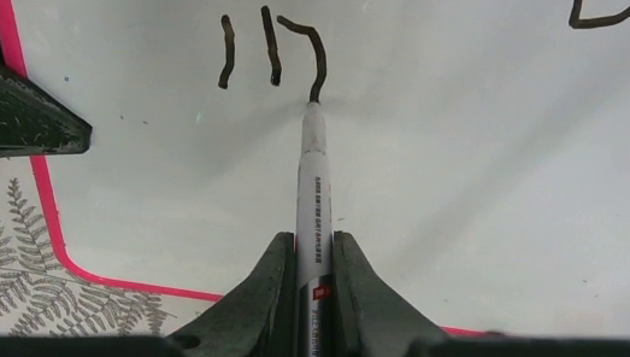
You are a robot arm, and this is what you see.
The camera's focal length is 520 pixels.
1. How much deeper does the surface at <152, 151> sit in the image than the surface at <465, 34>?
2 inches
2. So how far away from us is the surface at <296, 24> in this picture?
6 inches
3. I want to know how far the surface at <296, 24> is from the surface at <559, 159>.
5 inches
4. Depth estimate for the surface at <201, 107>, please.
7 inches
5. In the actual world, the surface at <298, 42> is how far from the surface at <152, 151>?
3 inches
6. Depth of the surface at <559, 159> from the viewer?
8 inches
7. Depth of the surface at <271, 44> from the viewer?
7 inches
8. At what distance from the camera does the surface at <298, 42> appear?
7 inches
